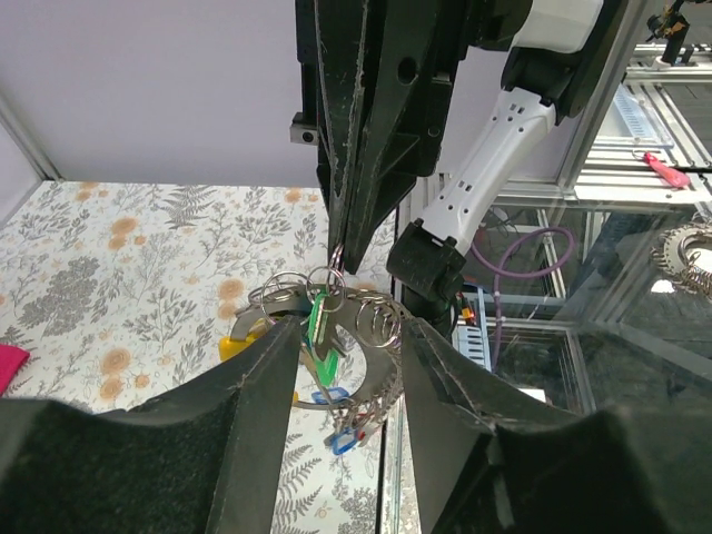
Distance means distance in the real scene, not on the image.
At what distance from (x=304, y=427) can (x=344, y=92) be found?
435mm

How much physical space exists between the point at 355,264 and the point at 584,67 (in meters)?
0.423

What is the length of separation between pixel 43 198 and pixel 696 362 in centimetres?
114.8

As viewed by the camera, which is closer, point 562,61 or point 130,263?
point 562,61

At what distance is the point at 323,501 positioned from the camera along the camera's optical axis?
1.518 ft

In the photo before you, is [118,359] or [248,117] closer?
[118,359]

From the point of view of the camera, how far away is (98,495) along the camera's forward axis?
4.3 cm

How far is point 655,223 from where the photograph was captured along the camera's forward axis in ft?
2.569

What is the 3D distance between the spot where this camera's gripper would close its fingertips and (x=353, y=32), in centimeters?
11.0

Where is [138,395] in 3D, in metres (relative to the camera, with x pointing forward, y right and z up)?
(0.549, -0.282, -0.157)

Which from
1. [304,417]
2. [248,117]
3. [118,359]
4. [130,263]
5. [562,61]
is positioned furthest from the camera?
[248,117]

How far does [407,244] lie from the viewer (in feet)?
1.677

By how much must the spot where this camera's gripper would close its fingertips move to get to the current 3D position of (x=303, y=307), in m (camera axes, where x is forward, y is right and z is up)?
(0.014, -0.017, 0.005)

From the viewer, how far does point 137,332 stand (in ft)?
2.005

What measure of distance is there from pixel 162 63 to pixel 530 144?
0.593 metres

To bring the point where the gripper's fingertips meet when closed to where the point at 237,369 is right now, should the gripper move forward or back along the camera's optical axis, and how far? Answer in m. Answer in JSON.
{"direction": "back", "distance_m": 0.054}

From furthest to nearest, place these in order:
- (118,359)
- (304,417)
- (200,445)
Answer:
(118,359)
(304,417)
(200,445)

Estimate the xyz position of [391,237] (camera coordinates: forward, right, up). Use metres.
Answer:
(0.716, 0.053, 0.058)

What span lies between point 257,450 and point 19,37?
89.6 cm

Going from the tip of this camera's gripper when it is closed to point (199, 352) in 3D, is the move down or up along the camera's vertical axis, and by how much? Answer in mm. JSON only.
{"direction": "down", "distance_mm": 89}

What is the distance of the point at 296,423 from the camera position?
0.519 m

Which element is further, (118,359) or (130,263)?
(130,263)

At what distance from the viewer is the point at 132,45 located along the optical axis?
68.4 cm

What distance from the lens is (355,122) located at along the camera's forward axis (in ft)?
0.549

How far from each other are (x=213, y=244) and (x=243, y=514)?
67.8 cm

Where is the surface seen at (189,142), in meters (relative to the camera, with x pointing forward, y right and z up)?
(0.816, -0.320, 0.246)

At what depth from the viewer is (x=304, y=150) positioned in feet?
2.661
